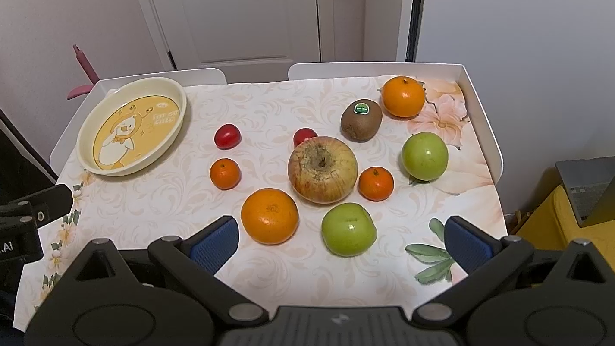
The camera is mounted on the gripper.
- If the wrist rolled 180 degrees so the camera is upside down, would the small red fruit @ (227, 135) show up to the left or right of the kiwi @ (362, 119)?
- right
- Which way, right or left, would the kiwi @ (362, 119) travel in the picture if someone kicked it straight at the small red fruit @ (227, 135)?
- left
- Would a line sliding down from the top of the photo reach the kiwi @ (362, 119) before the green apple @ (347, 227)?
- yes
